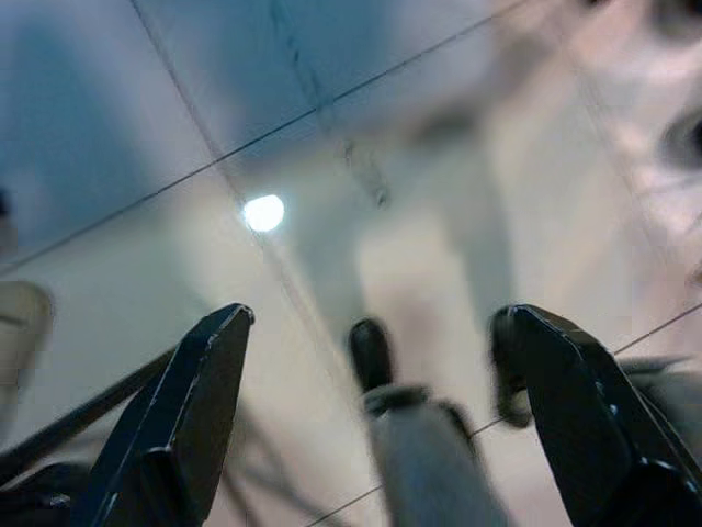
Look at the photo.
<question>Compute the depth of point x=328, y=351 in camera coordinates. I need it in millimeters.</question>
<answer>Its depth is about 693mm.</answer>
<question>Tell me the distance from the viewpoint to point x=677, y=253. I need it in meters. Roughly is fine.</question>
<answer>0.72m or so.</answer>
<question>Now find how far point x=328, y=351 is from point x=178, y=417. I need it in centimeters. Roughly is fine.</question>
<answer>Approximately 63cm.</answer>
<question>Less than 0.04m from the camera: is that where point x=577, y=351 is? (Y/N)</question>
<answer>N.</answer>
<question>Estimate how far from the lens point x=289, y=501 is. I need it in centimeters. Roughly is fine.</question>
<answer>About 72cm.</answer>
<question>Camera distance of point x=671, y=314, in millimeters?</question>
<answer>739mm from the camera.</answer>
